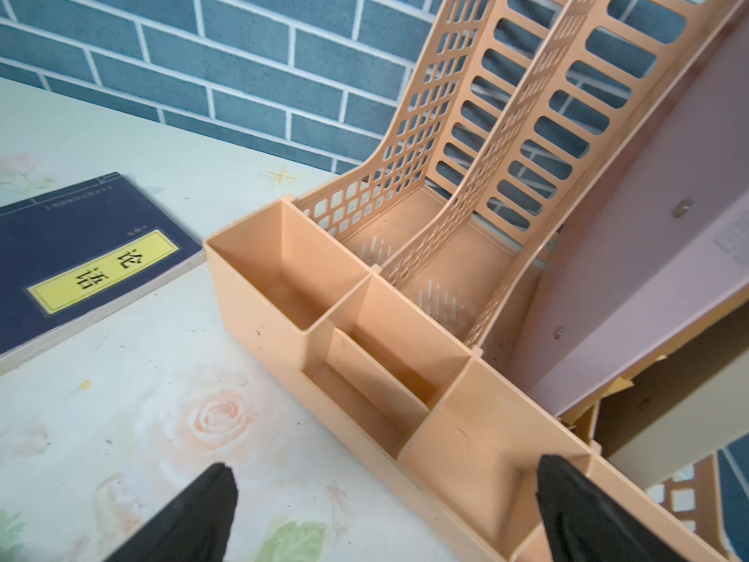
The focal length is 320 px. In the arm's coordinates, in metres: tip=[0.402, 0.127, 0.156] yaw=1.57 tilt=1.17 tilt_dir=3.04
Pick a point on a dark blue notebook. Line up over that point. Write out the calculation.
Dark blue notebook: pixel (28, 264)
Going straight down, the gripper lands at: (322, 523)
Gap right in the image ≈ -0.237 m
Gap up in the image ≈ 0.138 m
Image right, in the arm's axes = (cos(yaw), sin(yaw)) = (cos(1.57), sin(1.57)) = (0.001, 1.000)
Image up, in the arm's axes = (-sin(yaw), cos(yaw)) = (-1.000, 0.001)
Move = gap right * image right + gap up * image up = -0.237 * (0.001, 1.000) + 0.138 * (-1.000, 0.001) = (-0.138, -0.237) m
Target = tip + move = (0.402, 0.127) + (-0.138, -0.237) = (0.264, -0.110) m
Distance to move = sqrt((-0.138)^2 + (-0.237)^2) = 0.274 m
Already lined up (within 0.02 m)? 0.274 >= 0.02, so no
